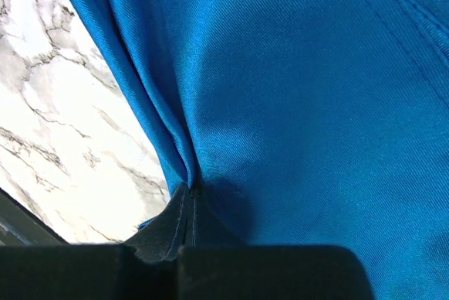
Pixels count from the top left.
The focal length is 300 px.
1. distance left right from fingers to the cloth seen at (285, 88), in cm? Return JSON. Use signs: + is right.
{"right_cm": 3.4}
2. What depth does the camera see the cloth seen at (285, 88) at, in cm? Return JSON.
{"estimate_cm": 10.6}
